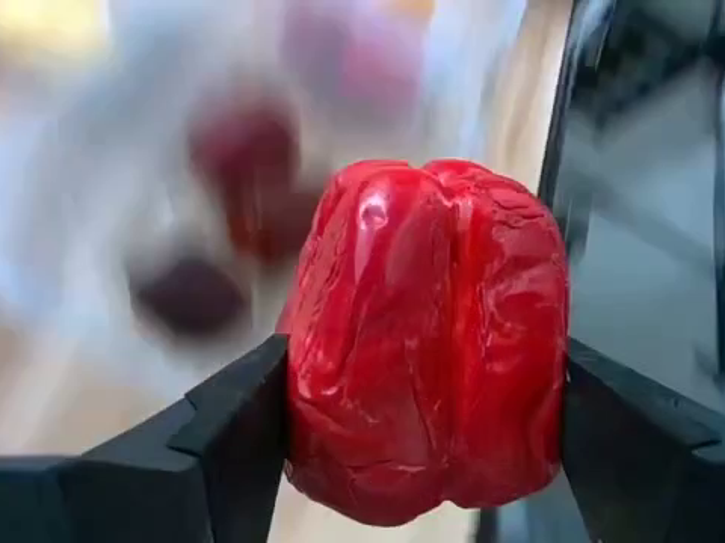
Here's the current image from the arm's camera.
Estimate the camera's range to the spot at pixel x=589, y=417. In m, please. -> That's 0.081 m.
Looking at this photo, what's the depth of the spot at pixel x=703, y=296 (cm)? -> 203.1 cm or so.
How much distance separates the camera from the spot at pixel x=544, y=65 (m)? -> Maybe 0.575 m.
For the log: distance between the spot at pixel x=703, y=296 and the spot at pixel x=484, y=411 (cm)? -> Approximately 241.4 cm.
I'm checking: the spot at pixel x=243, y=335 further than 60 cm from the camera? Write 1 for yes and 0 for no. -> 0
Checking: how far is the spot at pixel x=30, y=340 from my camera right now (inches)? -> Maybe 12.3 in.
